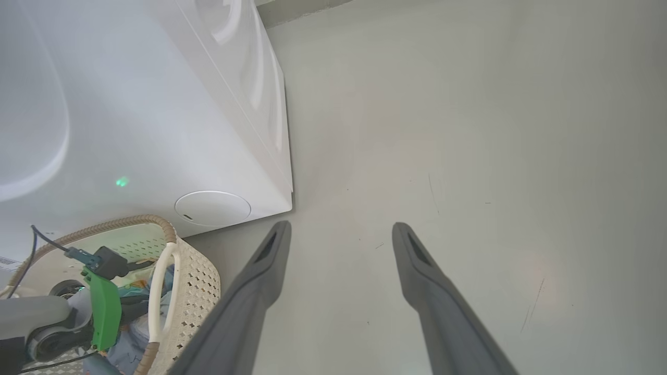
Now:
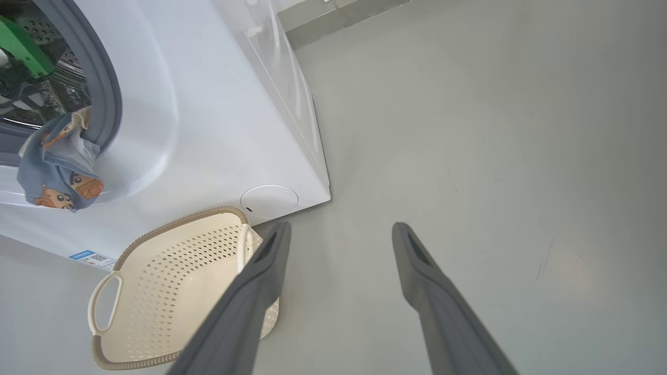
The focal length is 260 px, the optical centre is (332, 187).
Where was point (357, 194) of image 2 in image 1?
[324, 205]
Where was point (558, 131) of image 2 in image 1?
[556, 152]
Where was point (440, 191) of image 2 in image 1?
[419, 211]
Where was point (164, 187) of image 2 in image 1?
[68, 187]
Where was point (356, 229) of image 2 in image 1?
[318, 249]
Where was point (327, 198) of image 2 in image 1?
[288, 207]
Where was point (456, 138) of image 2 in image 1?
[442, 149]
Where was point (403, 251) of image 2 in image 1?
on the gripper
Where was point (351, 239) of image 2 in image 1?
[311, 261]
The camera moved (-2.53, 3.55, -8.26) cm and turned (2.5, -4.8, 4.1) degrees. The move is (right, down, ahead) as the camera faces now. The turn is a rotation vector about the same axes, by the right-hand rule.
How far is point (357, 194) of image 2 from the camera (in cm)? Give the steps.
Same point in image 1: (324, 205)
Lens distortion: small
Without the rotation = (324, 205) rotated by (-2.5, 4.8, -4.1) degrees = (348, 216)
Disparity in y = 216 − 194 = 22 px
Pixels from centre = 216 − 187 = 29 px
Depth = (focal length × move down − pixels from centre × move ahead) ÷ disparity = (260 × 3.55 − 29 × (-8.26)) ÷ 22 = (923 − (-239.54)) ÷ 22 = 1162.54 ÷ 22 = 52.8 cm
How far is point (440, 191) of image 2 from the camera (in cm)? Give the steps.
Same point in image 1: (419, 211)
Lens distortion: small
Without the rotation = (419, 211) rotated by (-2.5, 4.8, -4.1) degrees = (446, 216)
Disparity in y = 216 − 191 = 25 px
Pixels from centre = 216 − 187 = 29 px
Depth = (focal length × move down − pixels from centre × move ahead) ÷ disparity = (260 × 3.55 − 29 × (-8.26)) ÷ 25 = (923 − (-239.54)) ÷ 25 = 1162.54 ÷ 25 = 46.5 cm
